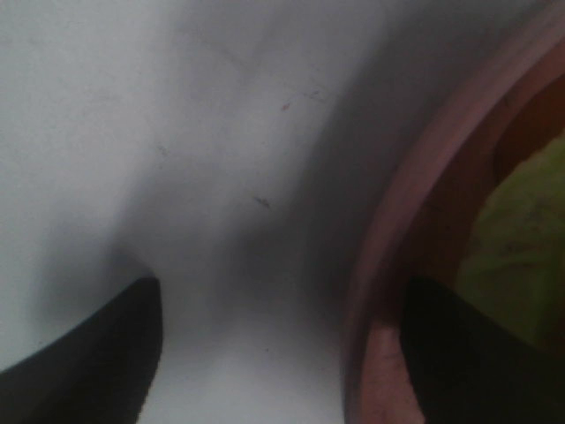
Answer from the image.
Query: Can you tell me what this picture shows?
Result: It is a blurry close-up of a pale, speckled surface with part of a round, rimmed dish holding something yellow-green on the right, and two dark gripper tips at the bottom.
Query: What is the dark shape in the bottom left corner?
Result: It looks like one of the gripper's fingertips.
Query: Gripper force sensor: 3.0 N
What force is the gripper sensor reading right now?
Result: The gripper force sensor reads 3.0 N.
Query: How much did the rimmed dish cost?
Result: Can't tell from the photo.
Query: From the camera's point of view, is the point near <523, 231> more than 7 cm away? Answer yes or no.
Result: Yes.
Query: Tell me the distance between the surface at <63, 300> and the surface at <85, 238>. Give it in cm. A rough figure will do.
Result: 2 cm.
